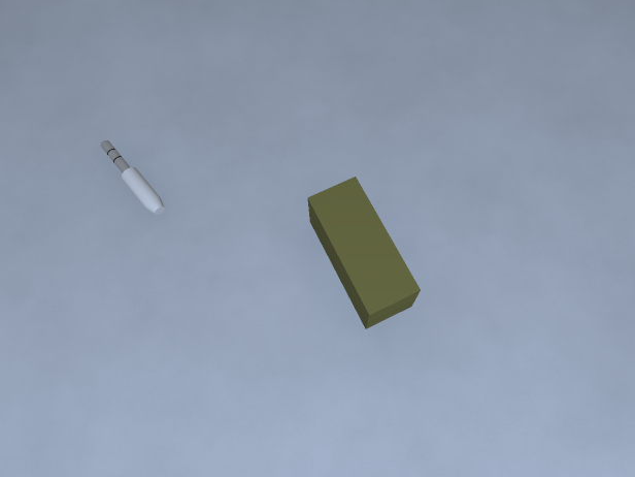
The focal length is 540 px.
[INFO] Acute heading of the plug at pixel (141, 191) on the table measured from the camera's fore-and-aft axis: 36 degrees
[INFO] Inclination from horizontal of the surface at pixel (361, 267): 0 degrees
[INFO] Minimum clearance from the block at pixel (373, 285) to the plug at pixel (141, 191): 9.2 centimeters
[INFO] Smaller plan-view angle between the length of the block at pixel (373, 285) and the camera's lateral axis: 64 degrees
